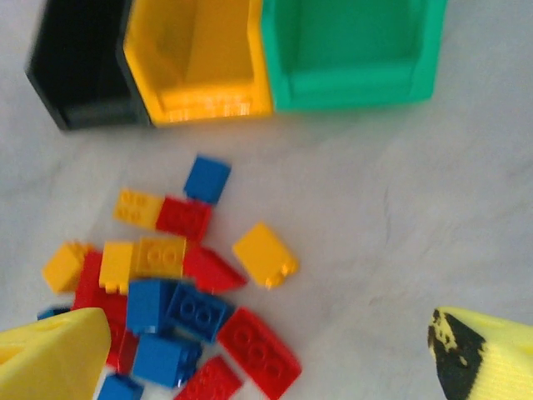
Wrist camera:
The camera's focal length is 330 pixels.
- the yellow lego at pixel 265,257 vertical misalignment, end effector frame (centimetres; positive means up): -7
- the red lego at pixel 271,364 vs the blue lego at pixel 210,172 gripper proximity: red lego
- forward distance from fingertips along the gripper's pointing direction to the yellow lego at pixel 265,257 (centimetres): 13
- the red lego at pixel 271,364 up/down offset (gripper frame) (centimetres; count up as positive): -14
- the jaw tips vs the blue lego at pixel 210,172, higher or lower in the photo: lower
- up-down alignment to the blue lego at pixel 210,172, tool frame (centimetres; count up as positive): -4
